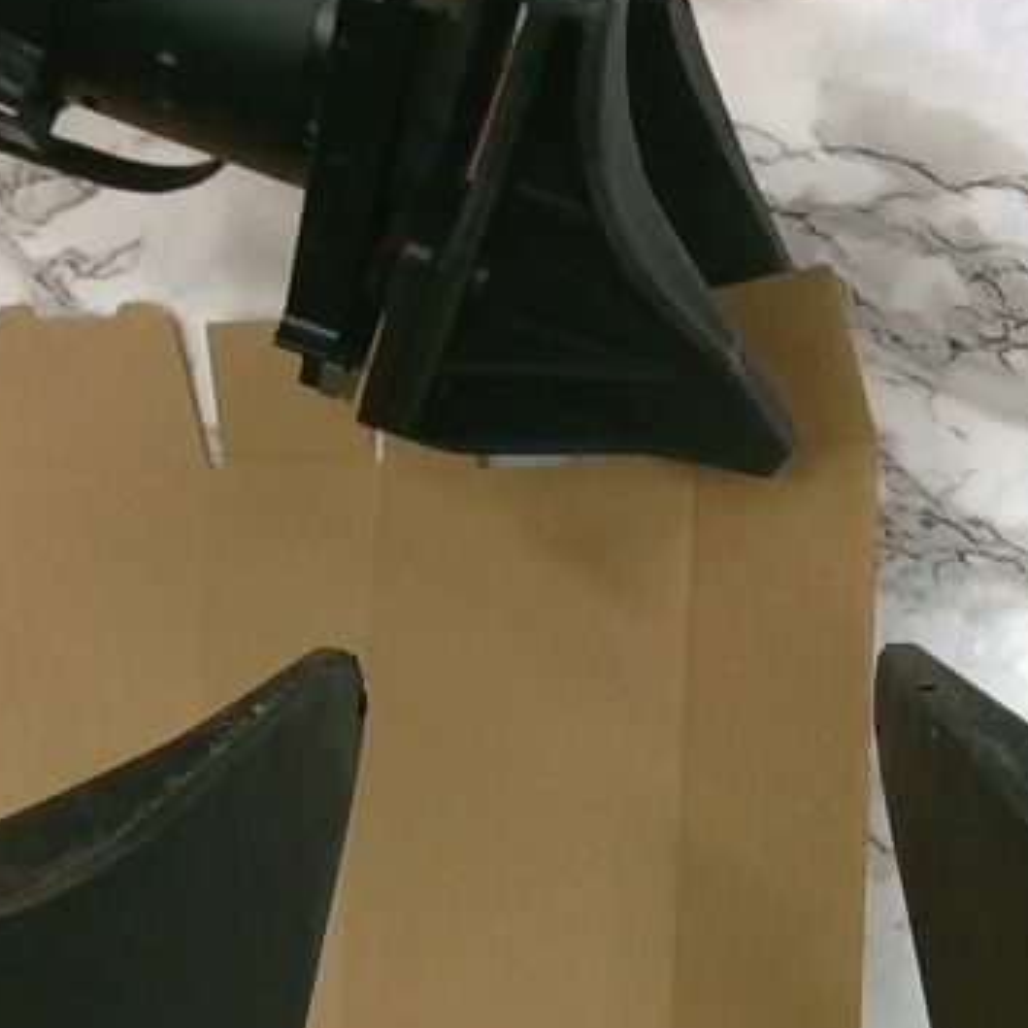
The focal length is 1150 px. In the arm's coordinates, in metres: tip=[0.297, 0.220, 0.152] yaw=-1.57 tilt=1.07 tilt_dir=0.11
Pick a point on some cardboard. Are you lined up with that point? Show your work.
Cardboard: at (589, 982)
Spot straight below the gripper: (736, 700)
Gap right in the image: about -0.039 m
Gap up in the image: about -0.066 m
Image right, in the arm's axes = (cos(yaw), sin(yaw)) = (cos(-1.57), sin(-1.57)) = (0.001, -1.000)
Image up, in the arm's axes = (-sin(yaw), cos(yaw)) = (1.000, 0.001)
Move = gap right * image right + gap up * image up = -0.039 * (0.001, -1.000) + (-0.066) * (1.000, 0.001) = (-0.066, 0.039) m
Goal = tip + move = (0.297, 0.220) + (-0.066, 0.039) = (0.231, 0.259) m
Distance to move = sqrt((-0.066)^2 + 0.039^2) = 0.077 m
Lined up (within 0.02 m)? 0.077 >= 0.02, so no
